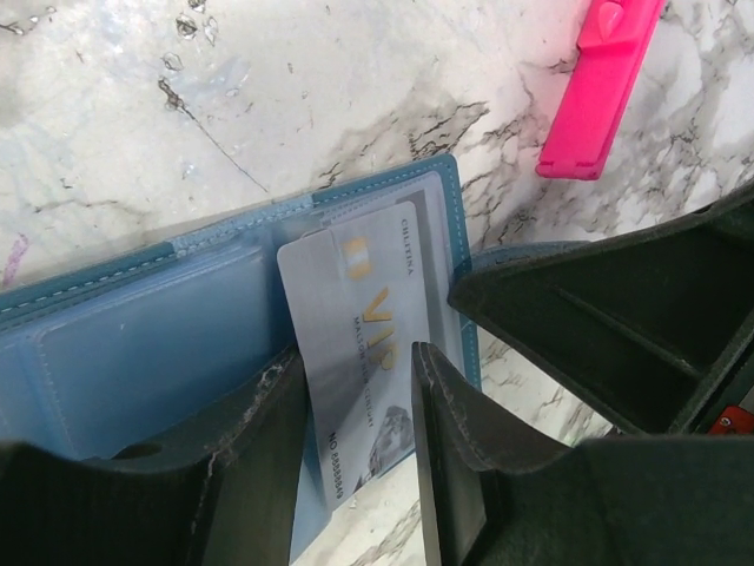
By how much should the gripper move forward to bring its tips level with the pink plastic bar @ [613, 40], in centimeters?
11.8 cm
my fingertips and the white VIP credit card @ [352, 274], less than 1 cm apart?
no
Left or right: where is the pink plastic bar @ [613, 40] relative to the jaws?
right
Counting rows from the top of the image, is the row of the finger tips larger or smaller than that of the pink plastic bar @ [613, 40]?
larger
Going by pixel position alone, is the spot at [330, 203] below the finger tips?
no
